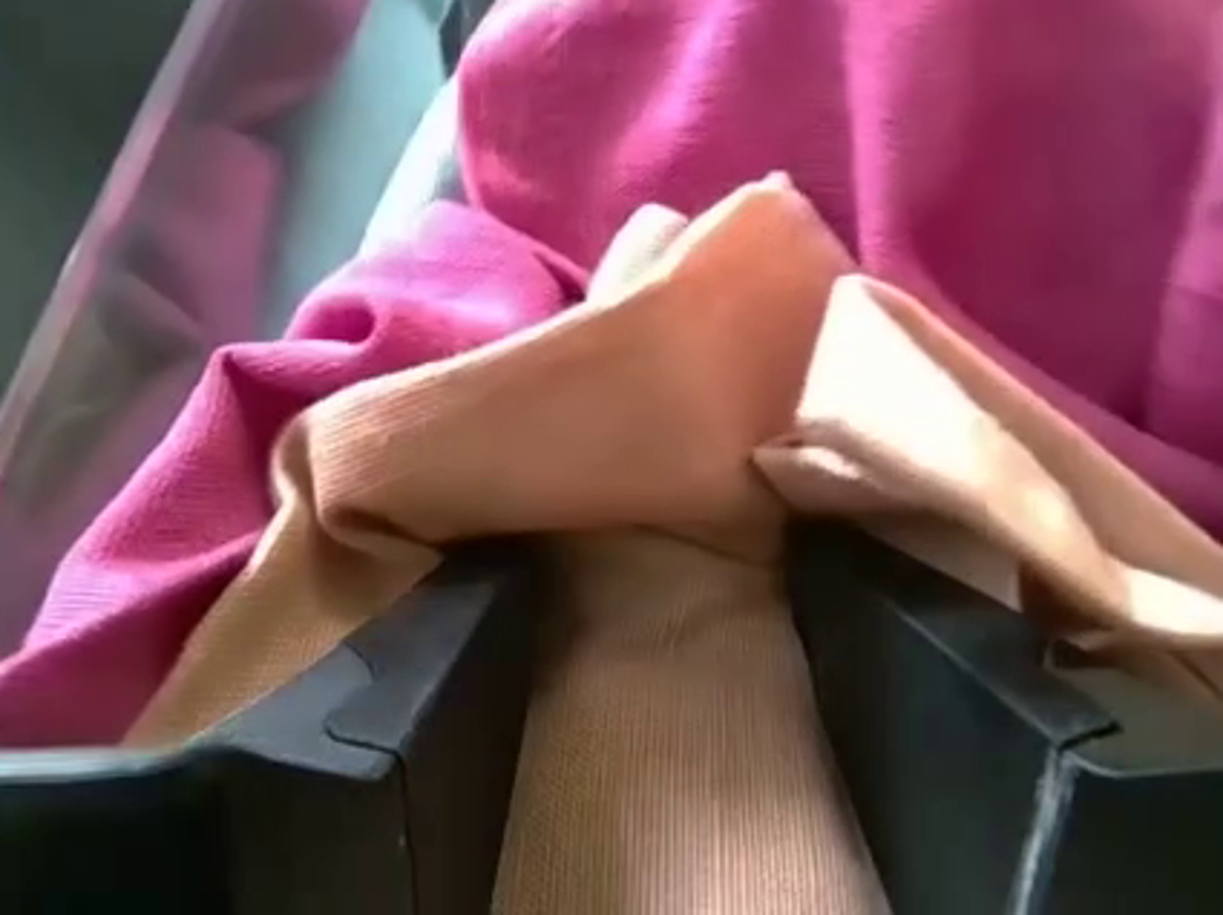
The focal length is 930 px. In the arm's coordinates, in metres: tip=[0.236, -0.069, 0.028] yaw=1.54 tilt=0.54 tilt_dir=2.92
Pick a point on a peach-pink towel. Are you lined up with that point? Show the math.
Peach-pink towel: pixel (663, 456)
Spot straight below the gripper: (680, 557)
Gap right in the image ≈ -0.006 m
Gap up in the image ≈ 0.010 m
Image right, in the arm's axes = (cos(yaw), sin(yaw)) = (cos(1.54), sin(1.54)) = (0.031, 1.000)
Image up, in the arm's axes = (-sin(yaw), cos(yaw)) = (-1.000, 0.031)
Move = gap right × image right + gap up × image up = -0.006 × (0.031, 1.000) + 0.010 × (-1.000, 0.031) = (-0.010, -0.006) m
New position = tip + move = (0.236, -0.069) + (-0.010, -0.006) = (0.226, -0.075) m
Distance to move = √((-0.010)² + (-0.006)²) = 0.012 m
Lined up (within 0.02 m)? 0.012 < 0.02, so yes
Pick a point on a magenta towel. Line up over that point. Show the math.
Magenta towel: pixel (1031, 139)
Spot straight below the gripper: (680, 557)
Gap right in the image ≈ 0.037 m
Gap up in the image ≈ 0.046 m
Image right, in the arm's axes = (cos(yaw), sin(yaw)) = (cos(1.54), sin(1.54)) = (0.031, 1.000)
Image up, in the arm's axes = (-sin(yaw), cos(yaw)) = (-1.000, 0.031)
Move = gap right × image right + gap up × image up = 0.037 × (0.031, 1.000) + 0.046 × (-1.000, 0.031) = (-0.045, 0.038) m
New position = tip + move = (0.236, -0.069) + (-0.045, 0.038) = (0.191, -0.031) m
Distance to move = √((-0.045)² + 0.038²) = 0.059 m
Lined up to begin with (within 0.02 m)? 0.059 ≥ 0.02, so no
